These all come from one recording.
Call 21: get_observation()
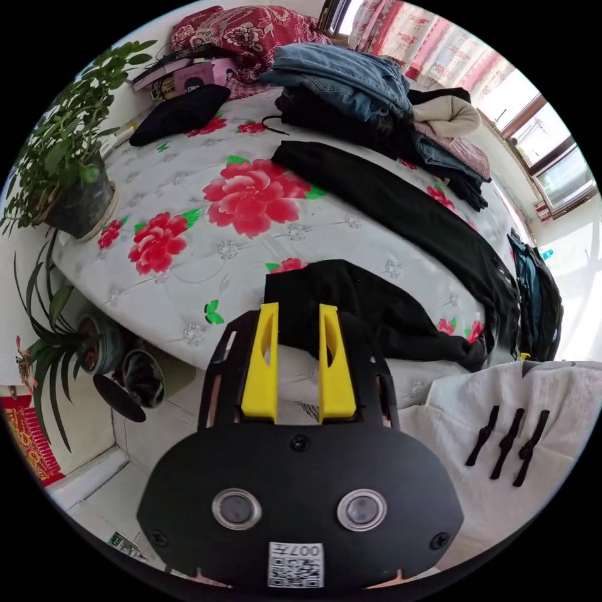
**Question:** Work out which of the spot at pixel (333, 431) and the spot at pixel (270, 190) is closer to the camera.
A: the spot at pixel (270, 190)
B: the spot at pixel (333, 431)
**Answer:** B

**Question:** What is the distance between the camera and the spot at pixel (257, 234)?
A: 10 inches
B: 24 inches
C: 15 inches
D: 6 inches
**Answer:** A

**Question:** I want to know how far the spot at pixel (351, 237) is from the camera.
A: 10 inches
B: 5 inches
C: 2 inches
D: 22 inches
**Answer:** A

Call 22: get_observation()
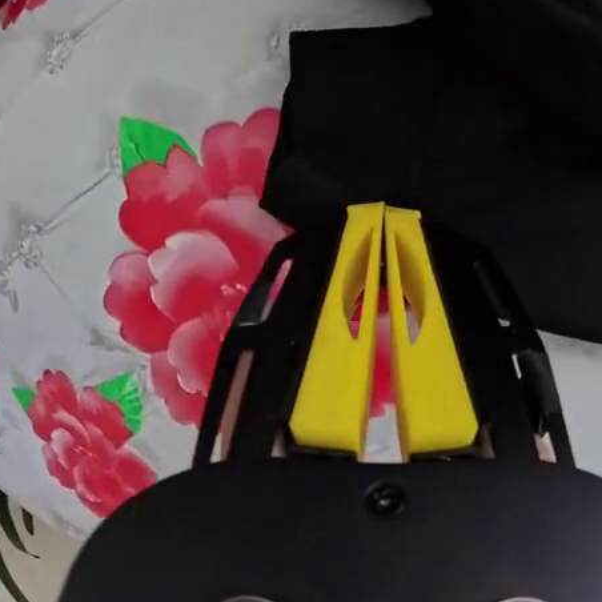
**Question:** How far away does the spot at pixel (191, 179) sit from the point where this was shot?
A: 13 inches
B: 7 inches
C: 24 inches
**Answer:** B

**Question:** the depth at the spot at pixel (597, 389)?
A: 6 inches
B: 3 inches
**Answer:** A

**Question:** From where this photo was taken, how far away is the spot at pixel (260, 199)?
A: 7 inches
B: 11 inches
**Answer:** A

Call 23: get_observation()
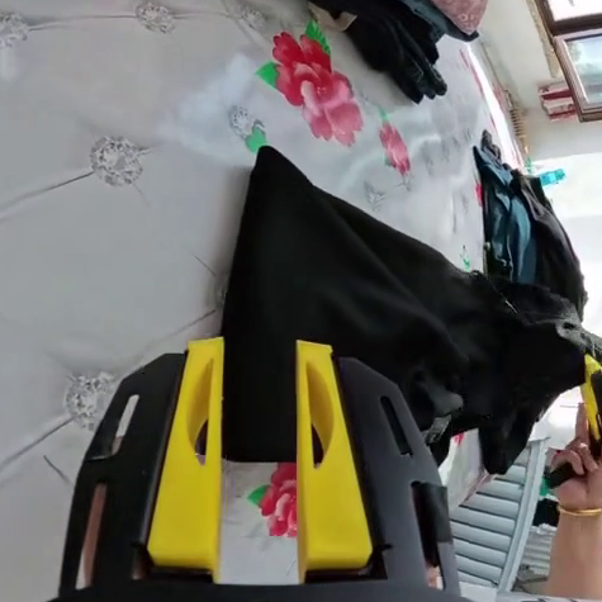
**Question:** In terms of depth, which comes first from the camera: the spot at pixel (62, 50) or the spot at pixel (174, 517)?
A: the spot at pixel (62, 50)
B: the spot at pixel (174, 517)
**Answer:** B

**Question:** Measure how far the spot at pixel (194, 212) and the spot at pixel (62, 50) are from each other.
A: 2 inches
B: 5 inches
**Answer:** B

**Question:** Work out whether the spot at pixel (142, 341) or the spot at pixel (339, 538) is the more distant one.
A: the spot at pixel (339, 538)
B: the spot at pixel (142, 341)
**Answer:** B

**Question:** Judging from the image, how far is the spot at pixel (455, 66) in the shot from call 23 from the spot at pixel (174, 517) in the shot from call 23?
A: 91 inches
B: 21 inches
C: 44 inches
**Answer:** C

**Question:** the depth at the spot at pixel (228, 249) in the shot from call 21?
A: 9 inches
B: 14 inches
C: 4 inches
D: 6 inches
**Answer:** A

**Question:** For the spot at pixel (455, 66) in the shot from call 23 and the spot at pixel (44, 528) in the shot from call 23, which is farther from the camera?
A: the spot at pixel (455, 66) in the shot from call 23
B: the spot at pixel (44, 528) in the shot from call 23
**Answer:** A

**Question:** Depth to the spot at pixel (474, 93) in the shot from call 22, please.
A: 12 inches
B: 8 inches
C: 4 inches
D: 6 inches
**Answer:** D

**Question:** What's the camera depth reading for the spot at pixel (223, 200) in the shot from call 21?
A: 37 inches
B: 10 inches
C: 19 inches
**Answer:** B

